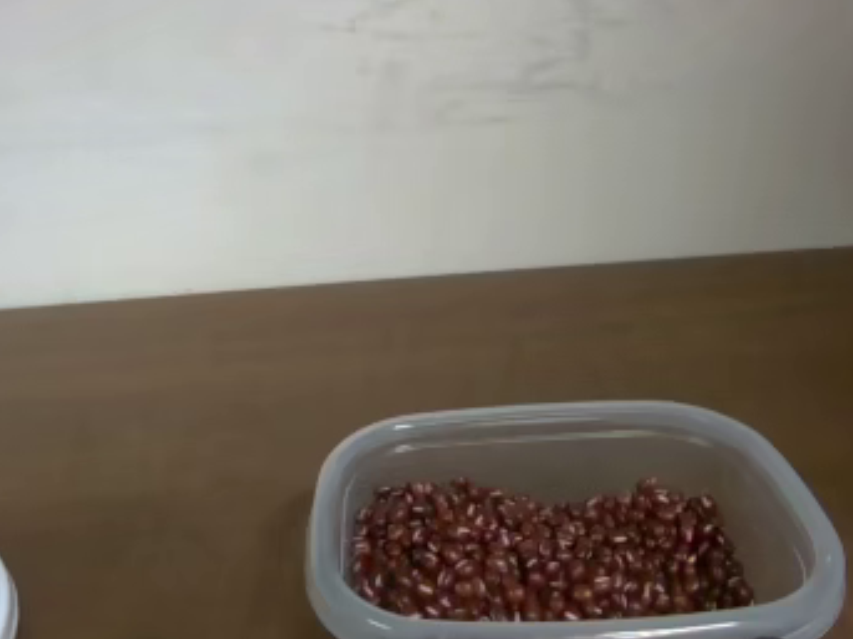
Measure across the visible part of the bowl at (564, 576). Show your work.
Real size ≈ 15.5 cm
Edge pixels: (307, 576), (844, 576)
Apparent size = 844 - 307 = 537 px
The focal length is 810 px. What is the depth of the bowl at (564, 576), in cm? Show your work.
Distance from the camera = focal length · real size / apparent size = 810 · 15.5 / 537 = 23.4 cm
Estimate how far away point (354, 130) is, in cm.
57.2
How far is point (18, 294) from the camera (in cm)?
64.1
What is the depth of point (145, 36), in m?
0.545
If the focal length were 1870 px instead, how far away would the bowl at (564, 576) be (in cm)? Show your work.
Distance from the camera = focal length · real size / apparent size = 1870 · 15.5 / 537 = 54.0 cm
